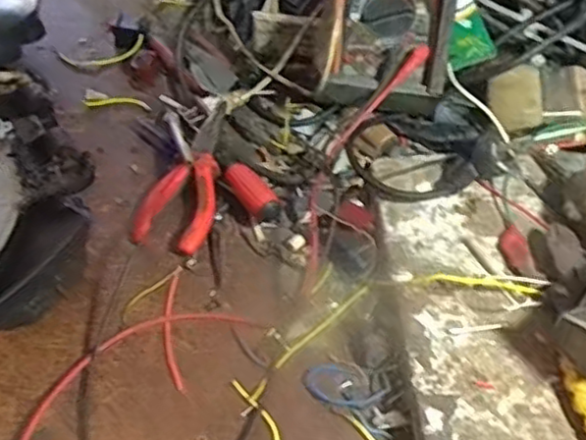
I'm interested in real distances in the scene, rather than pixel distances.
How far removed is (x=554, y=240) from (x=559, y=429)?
0.135 m

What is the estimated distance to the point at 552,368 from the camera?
0.427 m

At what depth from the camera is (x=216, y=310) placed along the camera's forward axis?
0.483m

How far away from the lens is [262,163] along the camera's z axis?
0.569 m

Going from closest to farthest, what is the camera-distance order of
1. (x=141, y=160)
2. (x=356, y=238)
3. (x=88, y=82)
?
(x=356, y=238) → (x=141, y=160) → (x=88, y=82)

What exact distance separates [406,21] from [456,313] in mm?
268

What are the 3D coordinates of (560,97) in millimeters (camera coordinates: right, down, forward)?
(222, -101, 581)

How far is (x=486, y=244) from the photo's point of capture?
0.495 m

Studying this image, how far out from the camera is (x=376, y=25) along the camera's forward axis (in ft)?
1.930

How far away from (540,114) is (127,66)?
376 mm

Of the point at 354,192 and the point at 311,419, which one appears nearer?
the point at 311,419

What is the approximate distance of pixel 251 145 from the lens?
603 millimetres

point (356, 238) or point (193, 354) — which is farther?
point (356, 238)

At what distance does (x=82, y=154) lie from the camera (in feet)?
1.555

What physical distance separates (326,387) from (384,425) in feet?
0.142

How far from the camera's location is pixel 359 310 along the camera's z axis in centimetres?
47.6

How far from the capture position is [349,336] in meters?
0.467

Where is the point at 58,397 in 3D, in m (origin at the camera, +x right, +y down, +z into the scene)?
(-0.145, 0.110, 0.419)

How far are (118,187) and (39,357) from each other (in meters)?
0.165

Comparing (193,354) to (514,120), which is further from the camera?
(514,120)

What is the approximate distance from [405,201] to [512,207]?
0.080m

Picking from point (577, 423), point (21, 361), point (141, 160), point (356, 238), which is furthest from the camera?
point (141, 160)

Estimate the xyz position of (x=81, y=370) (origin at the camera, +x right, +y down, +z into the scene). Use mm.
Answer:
(-135, 96, 434)
